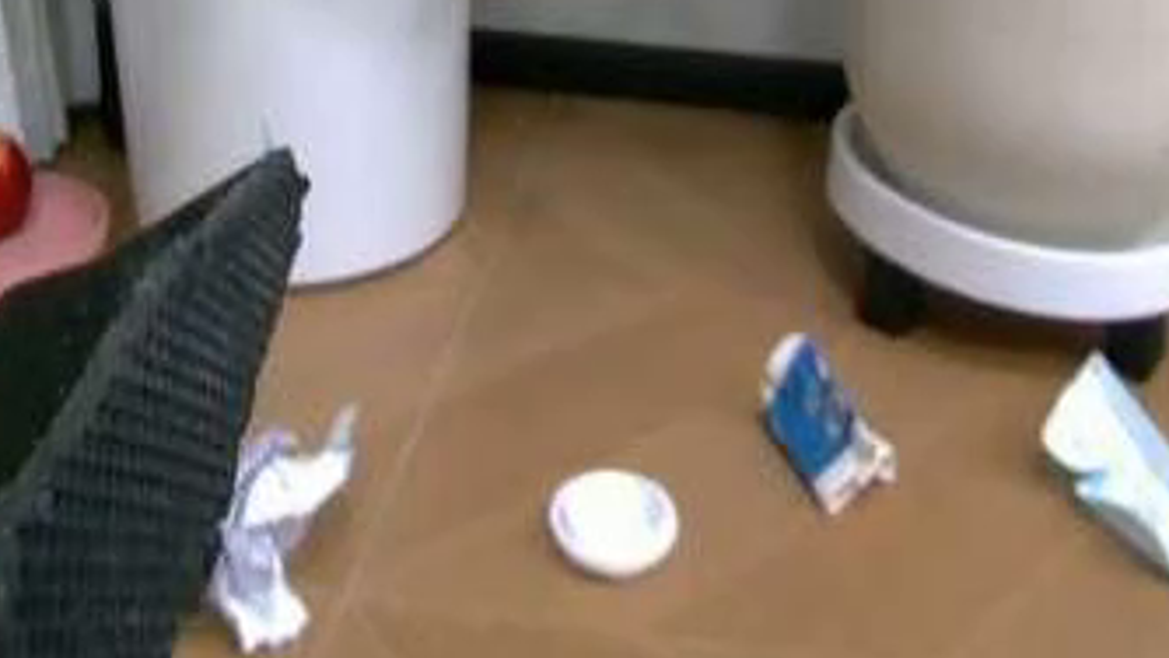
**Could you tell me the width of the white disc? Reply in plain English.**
The width across the white disc works out to 100 millimeters.

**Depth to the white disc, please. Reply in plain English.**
Along the camera's viewing axis, the white disc is 854 millimeters out.

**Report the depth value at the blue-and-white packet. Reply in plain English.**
The estimated depth of the blue-and-white packet from the camera is 929 millimeters.

